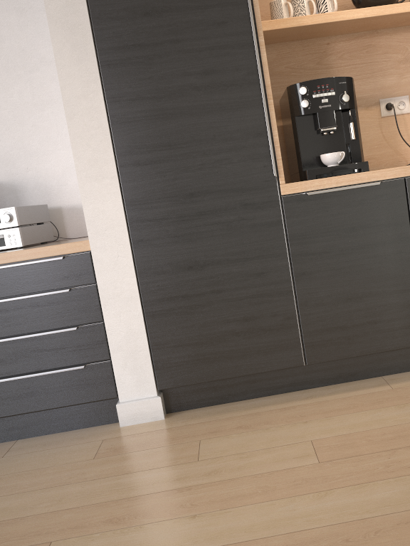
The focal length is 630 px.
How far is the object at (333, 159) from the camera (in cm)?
257.2
